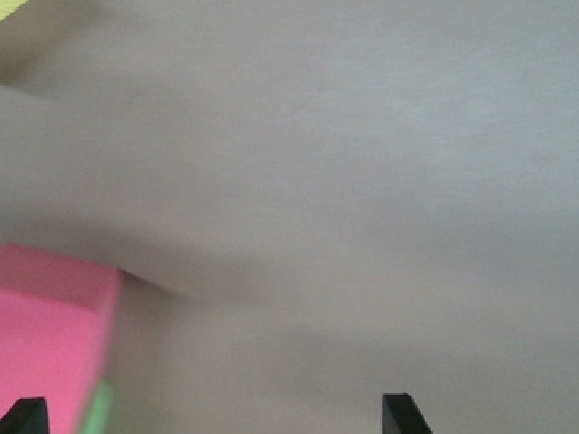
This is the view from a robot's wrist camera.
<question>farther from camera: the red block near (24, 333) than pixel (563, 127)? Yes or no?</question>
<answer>No.</answer>
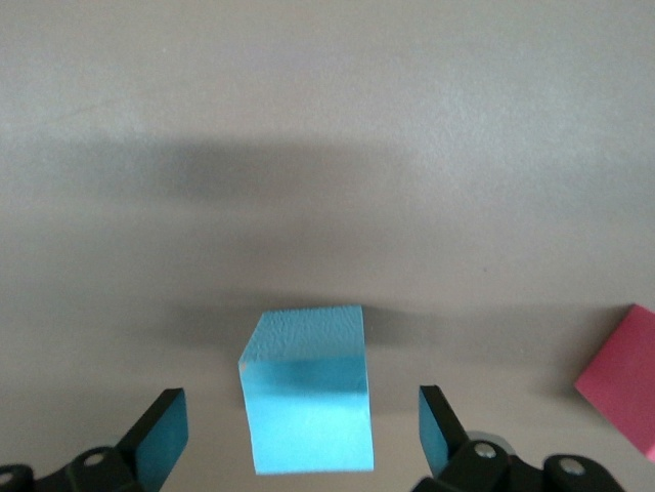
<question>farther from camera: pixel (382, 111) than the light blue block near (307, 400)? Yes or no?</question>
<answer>Yes.</answer>
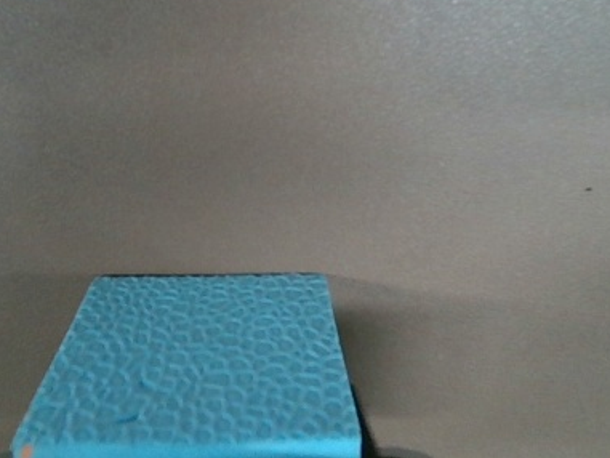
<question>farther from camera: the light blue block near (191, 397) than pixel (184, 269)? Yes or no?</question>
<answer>No.</answer>
